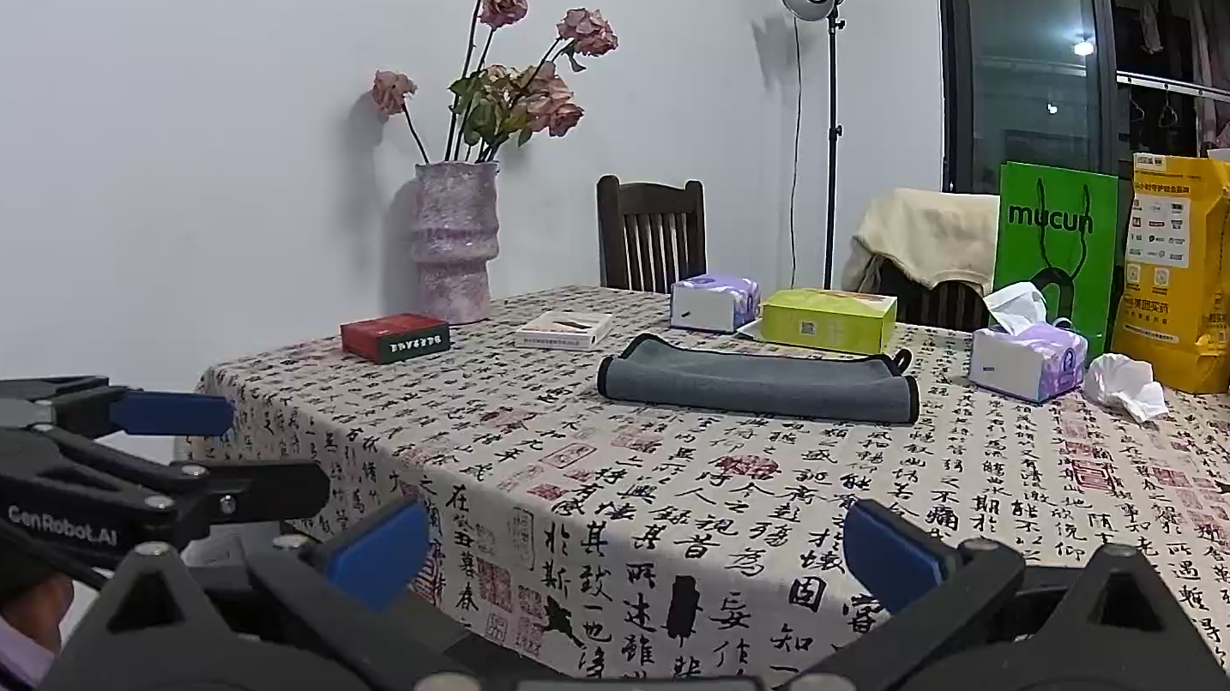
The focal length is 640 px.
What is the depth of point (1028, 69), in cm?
190.5
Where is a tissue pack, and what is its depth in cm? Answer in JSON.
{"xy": [1039, 363], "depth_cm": 58.3}
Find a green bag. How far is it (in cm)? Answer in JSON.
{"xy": [1058, 216], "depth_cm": 72.3}
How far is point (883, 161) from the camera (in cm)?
212.8
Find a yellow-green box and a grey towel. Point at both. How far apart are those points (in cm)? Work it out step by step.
Yellow-green box: pixel (800, 317), depth ≈ 82.5 cm
Grey towel: pixel (653, 371), depth ≈ 59.5 cm
Gap across the image ≈ 21.0 cm
Depth gap = 82.5 - 59.5 = 23.0 cm
Total distance = √(gap across the image² + depth gap²) = √(21.0² + 23.0²) = 31.1 cm
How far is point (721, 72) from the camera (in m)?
1.806
